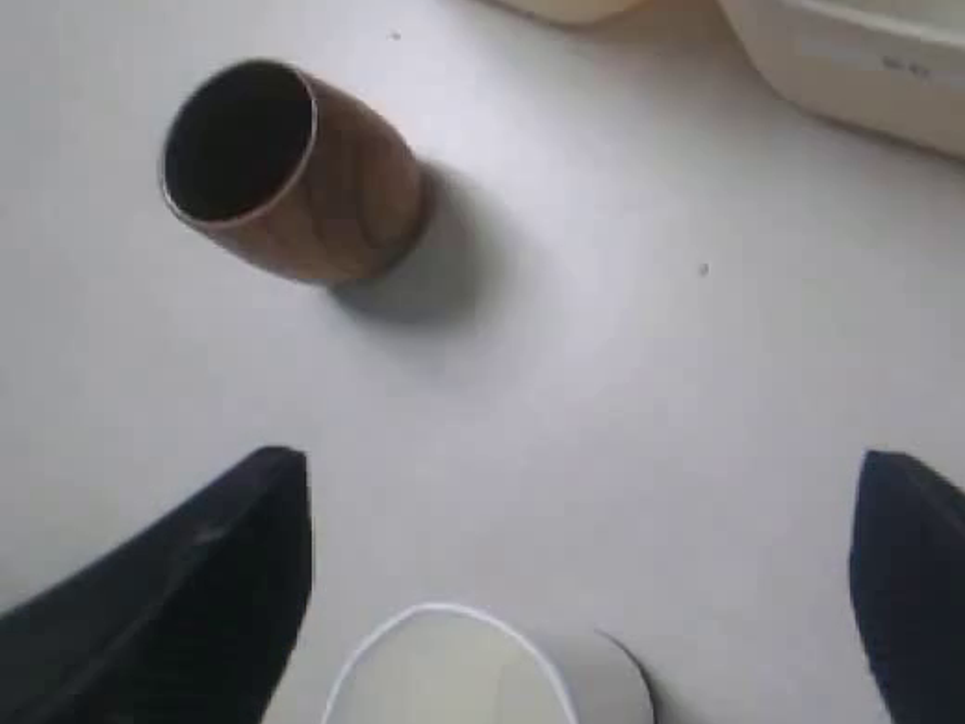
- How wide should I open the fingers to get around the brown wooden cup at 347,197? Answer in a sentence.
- The width of the brown wooden cup at 347,197 is 6.6 centimeters.
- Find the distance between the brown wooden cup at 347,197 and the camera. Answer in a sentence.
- Looking through the camera, the brown wooden cup at 347,197 is about 31.7 centimeters away.
